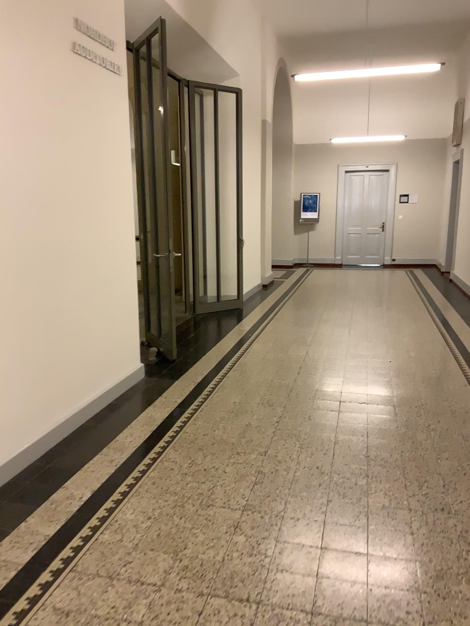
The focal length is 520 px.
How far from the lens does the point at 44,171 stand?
124 inches

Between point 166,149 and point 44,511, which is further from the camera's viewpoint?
point 166,149

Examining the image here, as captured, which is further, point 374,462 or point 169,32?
point 169,32

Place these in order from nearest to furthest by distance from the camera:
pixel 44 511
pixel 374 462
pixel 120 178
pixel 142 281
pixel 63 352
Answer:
1. pixel 44 511
2. pixel 374 462
3. pixel 63 352
4. pixel 120 178
5. pixel 142 281

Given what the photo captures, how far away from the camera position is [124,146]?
424cm

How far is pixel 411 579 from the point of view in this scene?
2105mm

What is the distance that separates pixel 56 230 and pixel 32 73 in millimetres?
904

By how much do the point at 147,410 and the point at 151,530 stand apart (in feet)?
4.81

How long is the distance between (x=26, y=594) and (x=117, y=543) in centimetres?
42

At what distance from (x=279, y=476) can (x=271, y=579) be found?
2.68ft

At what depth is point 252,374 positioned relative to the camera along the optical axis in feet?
15.1

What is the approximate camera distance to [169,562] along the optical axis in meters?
2.20

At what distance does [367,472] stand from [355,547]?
2.28 feet

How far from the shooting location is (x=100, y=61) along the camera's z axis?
12.3 ft

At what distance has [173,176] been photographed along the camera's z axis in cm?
491

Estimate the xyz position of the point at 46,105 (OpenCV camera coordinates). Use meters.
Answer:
(-1.13, -1.21, 3.14)

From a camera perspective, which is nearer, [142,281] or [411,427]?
[411,427]

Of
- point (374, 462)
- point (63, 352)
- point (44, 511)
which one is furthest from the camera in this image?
point (63, 352)

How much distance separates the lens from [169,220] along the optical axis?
4.87 m

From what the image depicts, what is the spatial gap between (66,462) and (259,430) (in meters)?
1.24

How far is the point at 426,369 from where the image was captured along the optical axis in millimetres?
4684

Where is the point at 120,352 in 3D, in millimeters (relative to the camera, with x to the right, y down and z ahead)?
(-944, 381, 4332)

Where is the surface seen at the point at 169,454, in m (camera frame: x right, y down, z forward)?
(-0.39, 0.90, 3.17)
